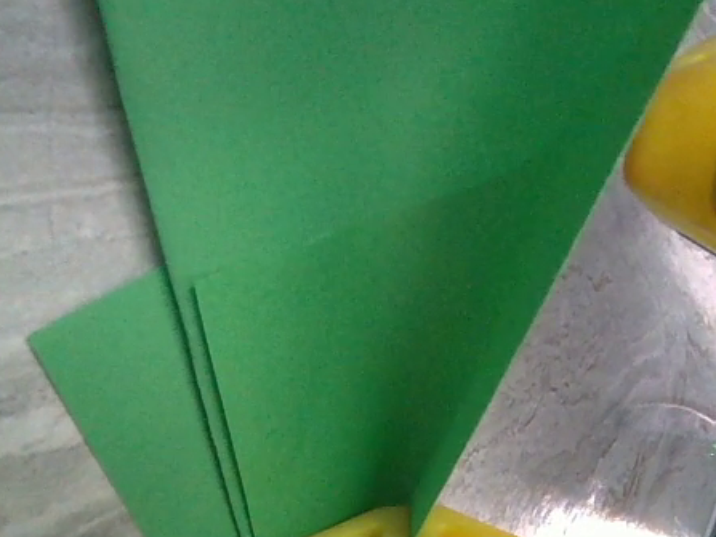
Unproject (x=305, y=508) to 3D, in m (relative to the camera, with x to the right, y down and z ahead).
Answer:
(-0.007, 0.033, 0.084)

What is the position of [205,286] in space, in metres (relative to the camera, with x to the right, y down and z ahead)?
(-0.017, 0.002, 0.074)

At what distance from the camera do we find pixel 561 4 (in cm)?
10.4

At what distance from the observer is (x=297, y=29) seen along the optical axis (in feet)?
0.26

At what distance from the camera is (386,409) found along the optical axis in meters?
0.09

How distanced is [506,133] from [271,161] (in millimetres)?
43

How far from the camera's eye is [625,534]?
182mm

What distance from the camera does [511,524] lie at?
13.0 centimetres

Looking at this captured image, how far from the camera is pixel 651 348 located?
196 millimetres

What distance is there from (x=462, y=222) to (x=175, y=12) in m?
0.05

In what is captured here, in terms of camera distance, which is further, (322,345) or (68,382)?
(322,345)

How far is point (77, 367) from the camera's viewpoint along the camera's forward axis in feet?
0.21

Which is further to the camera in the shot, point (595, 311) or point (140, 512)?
point (595, 311)

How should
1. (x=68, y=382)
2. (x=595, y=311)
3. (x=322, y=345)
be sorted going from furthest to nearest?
(x=595, y=311), (x=322, y=345), (x=68, y=382)

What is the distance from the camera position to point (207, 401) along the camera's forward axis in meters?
0.07

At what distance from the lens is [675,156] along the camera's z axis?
0.08 meters

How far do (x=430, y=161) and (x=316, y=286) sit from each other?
0.03 m

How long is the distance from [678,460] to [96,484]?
21.9 cm

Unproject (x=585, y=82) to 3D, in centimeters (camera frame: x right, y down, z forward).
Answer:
(3.9, -3.1, 10.6)

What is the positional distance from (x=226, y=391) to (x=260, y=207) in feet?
0.07

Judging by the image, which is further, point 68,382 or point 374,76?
point 374,76

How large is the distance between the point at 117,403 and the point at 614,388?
145mm

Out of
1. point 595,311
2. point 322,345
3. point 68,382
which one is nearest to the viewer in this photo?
point 68,382
